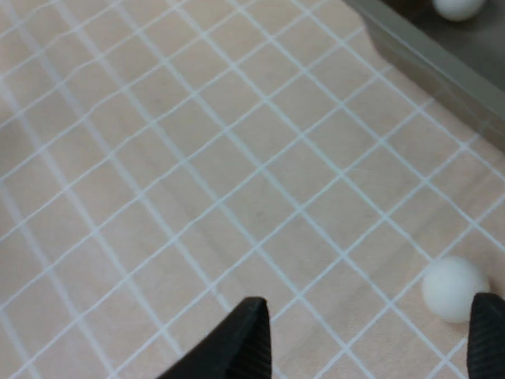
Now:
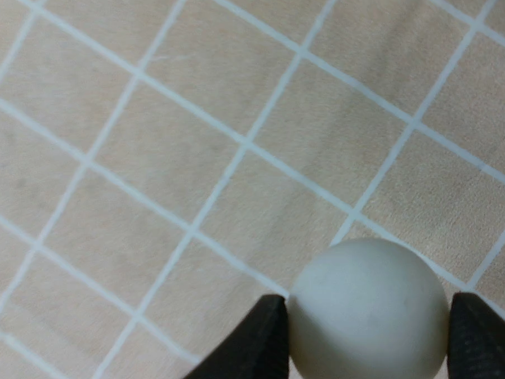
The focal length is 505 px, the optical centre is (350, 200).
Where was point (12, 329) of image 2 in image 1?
[227, 285]
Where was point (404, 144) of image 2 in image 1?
[469, 236]
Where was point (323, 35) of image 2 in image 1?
[439, 177]
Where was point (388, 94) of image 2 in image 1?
[465, 210]
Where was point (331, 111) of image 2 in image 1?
[435, 212]
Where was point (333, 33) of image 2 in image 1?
[444, 177]
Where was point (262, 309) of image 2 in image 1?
on the gripper
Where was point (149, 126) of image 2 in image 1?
[338, 199]
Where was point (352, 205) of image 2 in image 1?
[435, 259]
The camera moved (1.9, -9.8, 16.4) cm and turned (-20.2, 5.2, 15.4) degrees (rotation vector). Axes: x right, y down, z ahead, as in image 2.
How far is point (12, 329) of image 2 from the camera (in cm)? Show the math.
In image 1: (227, 285)
Lens distortion: small
With the camera's turn undone = (227, 285) rotated by (20.2, -5.2, -15.4) degrees = (182, 144)
Parallax in y = 144 - 329 = -185 px
Pixels from centre = 144 - 200 = -56 px
Depth = (focal length * move down - pixels from centre * move ahead) / parallax = (505 * (-9.8) - (-56) * 16.4) / (-185) = (-4949 - (-918.4)) / (-185) = -4030.6 / (-185) = 21.8 cm
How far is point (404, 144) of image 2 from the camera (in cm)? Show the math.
In image 1: (469, 236)
Lens distortion: small
With the camera's turn undone = (469, 236) rotated by (20.2, -5.2, -15.4) degrees = (407, 29)
Parallax in y = 29 - 144 = -115 px
Pixels from centre = 29 - 200 = -171 px
Depth = (focal length * move down - pixels from centre * move ahead) / parallax = (505 * (-9.8) - (-171) * 16.4) / (-115) = (-4949 - (-2804.4)) / (-115) = -2144.6 / (-115) = 18.6 cm
